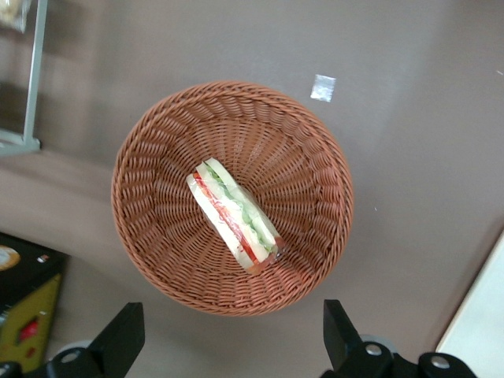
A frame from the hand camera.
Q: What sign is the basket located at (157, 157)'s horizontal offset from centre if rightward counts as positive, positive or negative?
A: negative
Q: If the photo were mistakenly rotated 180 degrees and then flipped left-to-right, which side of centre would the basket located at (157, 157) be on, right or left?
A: left
